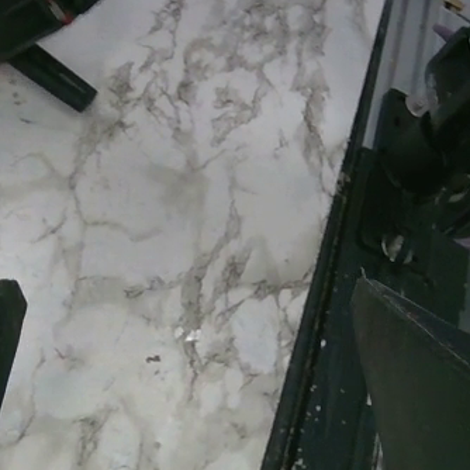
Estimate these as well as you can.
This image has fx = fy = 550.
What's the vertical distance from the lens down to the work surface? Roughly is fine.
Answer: It's 0.35 meters up.
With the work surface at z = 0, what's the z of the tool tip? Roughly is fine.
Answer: The tips are 0.22 meters up.
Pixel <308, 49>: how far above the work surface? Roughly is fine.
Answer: Its height is 0.00 meters.
